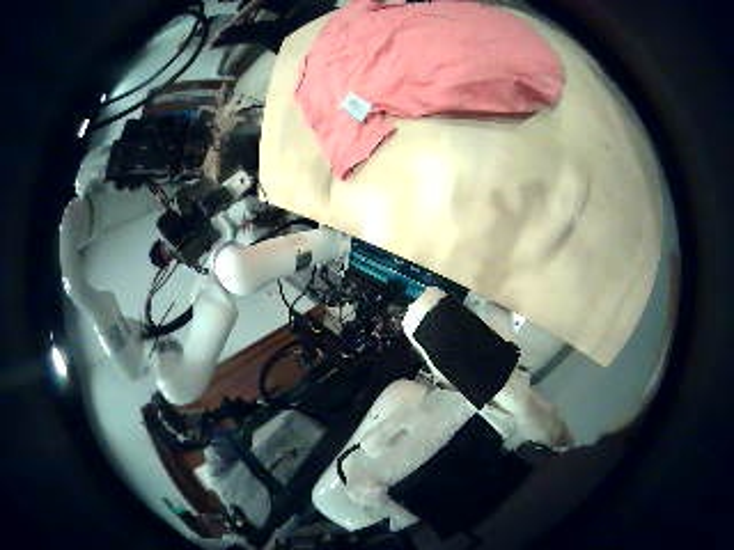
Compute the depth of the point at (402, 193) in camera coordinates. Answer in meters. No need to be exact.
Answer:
0.30 m
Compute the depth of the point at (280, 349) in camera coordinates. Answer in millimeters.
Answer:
611 mm
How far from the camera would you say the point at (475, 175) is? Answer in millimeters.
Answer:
219 mm
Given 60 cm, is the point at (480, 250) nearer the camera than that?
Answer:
Yes
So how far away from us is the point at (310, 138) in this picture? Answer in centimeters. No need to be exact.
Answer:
38 cm
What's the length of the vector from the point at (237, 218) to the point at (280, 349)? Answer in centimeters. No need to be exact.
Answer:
138 cm
